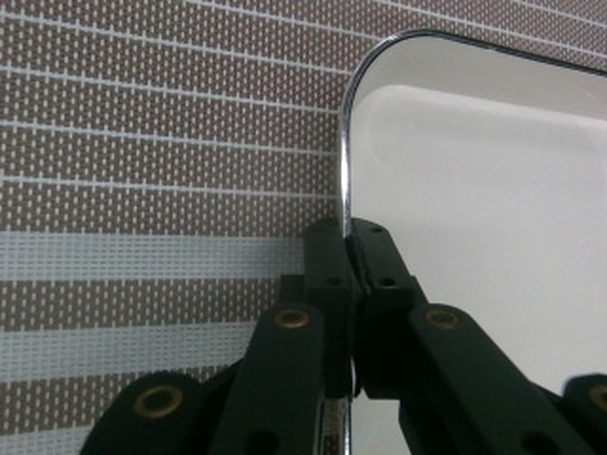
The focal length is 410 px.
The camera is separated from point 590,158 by 0.159 metres.
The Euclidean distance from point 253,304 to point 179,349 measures 0.022 metres.
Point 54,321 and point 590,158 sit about 0.188 metres from each other.
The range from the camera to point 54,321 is 0.096 metres.
